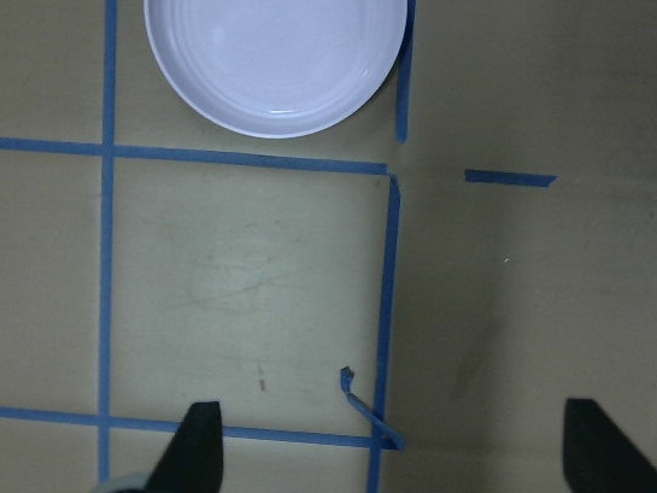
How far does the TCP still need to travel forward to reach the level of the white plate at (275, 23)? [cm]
30.4
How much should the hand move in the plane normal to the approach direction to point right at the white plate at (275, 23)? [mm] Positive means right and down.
(-74, -172)
